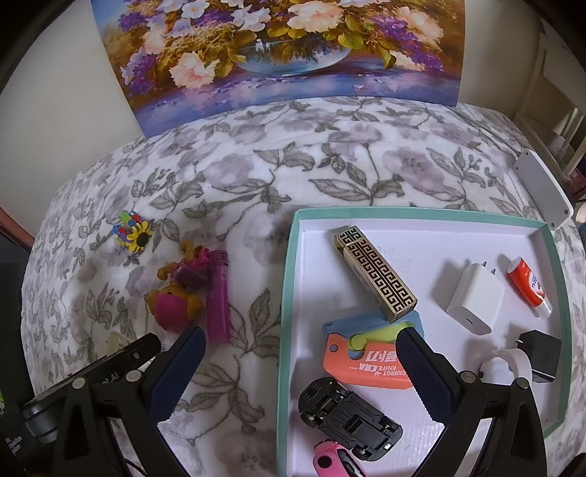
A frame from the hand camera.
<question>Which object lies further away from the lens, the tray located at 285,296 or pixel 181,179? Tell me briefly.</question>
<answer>Pixel 181,179 lies farther out.</answer>
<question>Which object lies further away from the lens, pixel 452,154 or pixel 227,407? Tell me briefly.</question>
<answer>Pixel 452,154 lies farther out.</answer>
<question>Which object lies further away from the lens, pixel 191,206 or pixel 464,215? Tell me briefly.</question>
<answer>Pixel 191,206 lies farther out.</answer>
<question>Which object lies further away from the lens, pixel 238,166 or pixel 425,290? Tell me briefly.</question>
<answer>Pixel 238,166 lies farther out.</answer>
